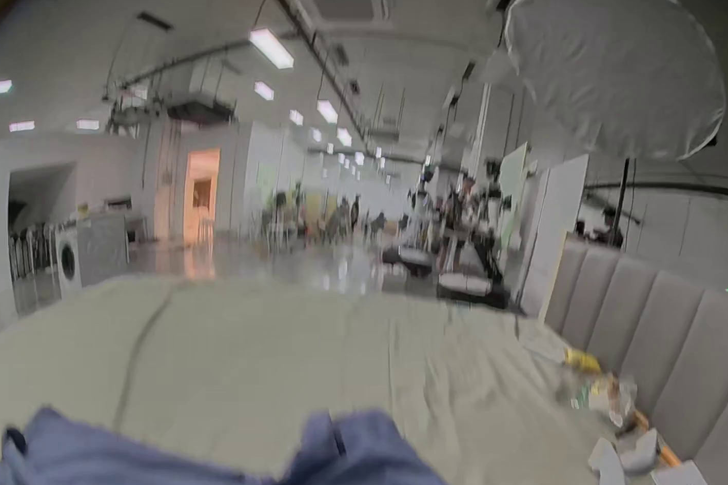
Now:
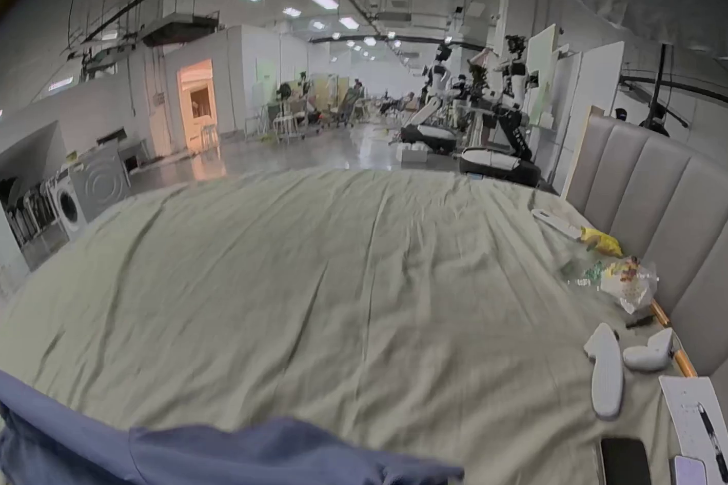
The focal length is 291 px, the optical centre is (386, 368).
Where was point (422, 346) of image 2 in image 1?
[459, 478]
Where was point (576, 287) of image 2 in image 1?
[570, 410]
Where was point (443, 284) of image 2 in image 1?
[463, 418]
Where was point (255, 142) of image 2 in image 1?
[246, 246]
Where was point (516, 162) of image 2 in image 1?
[489, 286]
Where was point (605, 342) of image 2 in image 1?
[605, 454]
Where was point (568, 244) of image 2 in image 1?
[556, 369]
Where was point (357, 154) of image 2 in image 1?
[337, 272]
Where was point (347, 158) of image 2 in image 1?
[328, 275]
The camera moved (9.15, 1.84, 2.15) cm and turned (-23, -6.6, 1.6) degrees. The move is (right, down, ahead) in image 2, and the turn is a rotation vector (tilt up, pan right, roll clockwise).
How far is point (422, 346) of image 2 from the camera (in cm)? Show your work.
Same point in image 1: (459, 478)
Lens distortion: too large to triangulate
Depth by eye ≈ 32.8 cm
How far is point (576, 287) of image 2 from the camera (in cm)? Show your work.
Same point in image 1: (570, 410)
Lens distortion: too large to triangulate
Depth by eye ≈ 42.6 cm
